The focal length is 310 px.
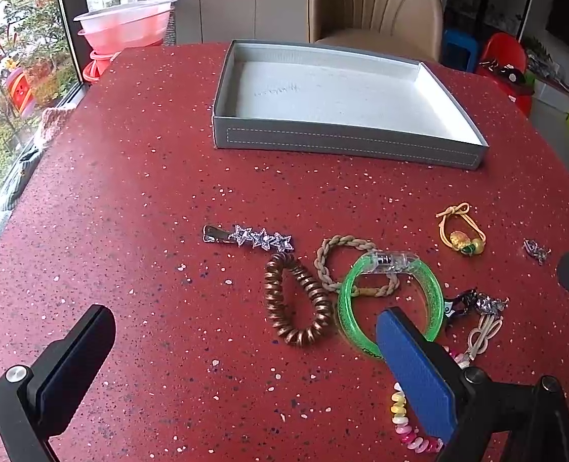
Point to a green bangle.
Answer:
[434, 298]

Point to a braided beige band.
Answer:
[347, 262]

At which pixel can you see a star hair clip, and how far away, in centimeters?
(251, 238), 21.3 centimeters

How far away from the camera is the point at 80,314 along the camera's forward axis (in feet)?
0.56

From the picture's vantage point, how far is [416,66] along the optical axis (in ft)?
1.32

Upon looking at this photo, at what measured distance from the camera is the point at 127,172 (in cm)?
24.9

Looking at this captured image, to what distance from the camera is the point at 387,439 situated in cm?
14.9

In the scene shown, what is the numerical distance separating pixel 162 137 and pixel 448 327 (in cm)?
30.1

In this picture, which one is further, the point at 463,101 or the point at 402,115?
the point at 463,101

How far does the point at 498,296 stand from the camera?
0.21 meters

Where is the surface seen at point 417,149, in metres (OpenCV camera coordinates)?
(0.132, -0.078, 0.280)

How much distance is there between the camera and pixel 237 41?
0.37m

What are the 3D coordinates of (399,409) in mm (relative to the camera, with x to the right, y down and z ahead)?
(71, 105, 155)

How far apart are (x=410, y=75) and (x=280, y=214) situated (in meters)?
0.35

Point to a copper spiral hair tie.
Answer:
(294,302)

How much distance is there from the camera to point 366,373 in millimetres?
174

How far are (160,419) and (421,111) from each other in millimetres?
423

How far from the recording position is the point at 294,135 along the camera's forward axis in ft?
0.87

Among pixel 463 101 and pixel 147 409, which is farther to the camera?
pixel 463 101

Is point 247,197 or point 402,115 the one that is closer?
point 247,197

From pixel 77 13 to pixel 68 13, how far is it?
0.130ft
